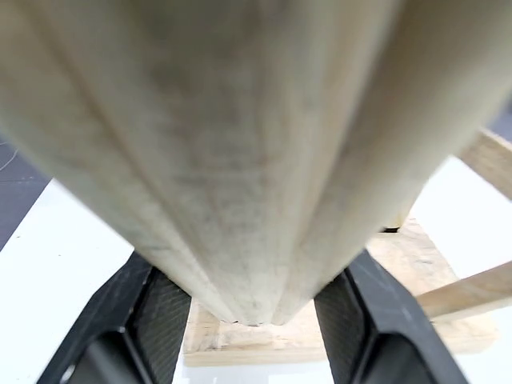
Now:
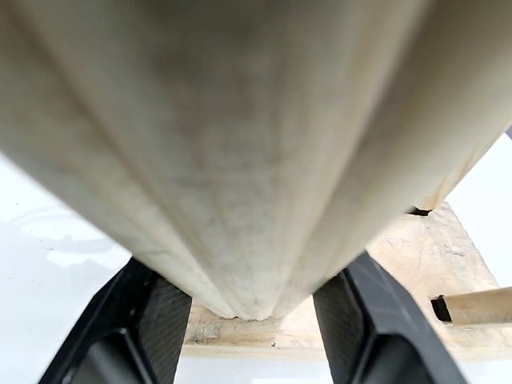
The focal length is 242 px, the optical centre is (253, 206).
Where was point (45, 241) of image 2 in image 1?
hidden
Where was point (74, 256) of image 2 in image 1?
hidden
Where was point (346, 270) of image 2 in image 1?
on the gripper
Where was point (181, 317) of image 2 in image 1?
on the gripper
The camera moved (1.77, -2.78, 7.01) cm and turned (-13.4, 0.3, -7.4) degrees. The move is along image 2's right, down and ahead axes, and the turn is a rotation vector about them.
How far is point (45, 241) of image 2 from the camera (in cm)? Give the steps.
Same point in image 1: hidden, so can't triangulate
Depth ≈ 16.4 cm
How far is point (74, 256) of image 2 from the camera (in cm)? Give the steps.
Same point in image 1: hidden, so can't triangulate
Depth ≈ 16.1 cm
